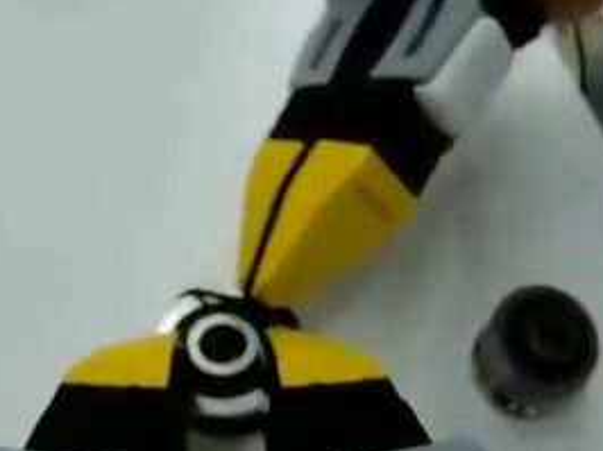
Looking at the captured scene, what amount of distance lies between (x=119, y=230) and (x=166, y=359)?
89 mm

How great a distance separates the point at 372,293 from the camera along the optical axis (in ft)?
0.56

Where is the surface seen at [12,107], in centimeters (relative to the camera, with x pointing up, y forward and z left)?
(5.9, 22.2, 15.6)

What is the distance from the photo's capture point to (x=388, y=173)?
0.12 m

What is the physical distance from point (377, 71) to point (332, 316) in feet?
0.26

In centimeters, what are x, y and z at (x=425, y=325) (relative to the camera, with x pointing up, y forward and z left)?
(-3.5, 16.1, -4.3)

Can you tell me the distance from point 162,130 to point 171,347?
138 mm

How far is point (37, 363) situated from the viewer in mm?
136

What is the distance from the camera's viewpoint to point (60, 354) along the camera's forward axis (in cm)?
14.0

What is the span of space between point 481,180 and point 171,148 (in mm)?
143

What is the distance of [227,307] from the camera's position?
5.33 inches

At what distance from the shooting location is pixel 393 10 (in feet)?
0.47

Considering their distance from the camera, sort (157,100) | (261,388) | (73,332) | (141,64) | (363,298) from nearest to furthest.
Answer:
(261,388) < (73,332) < (363,298) < (157,100) < (141,64)

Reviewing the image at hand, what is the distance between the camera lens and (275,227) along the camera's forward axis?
0.13 meters

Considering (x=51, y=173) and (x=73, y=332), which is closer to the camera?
(x=73, y=332)

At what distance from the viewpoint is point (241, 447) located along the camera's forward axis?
12.9 centimetres

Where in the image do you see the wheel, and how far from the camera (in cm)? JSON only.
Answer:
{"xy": [223, 352], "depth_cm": 12.8}

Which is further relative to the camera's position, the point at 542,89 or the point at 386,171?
the point at 542,89
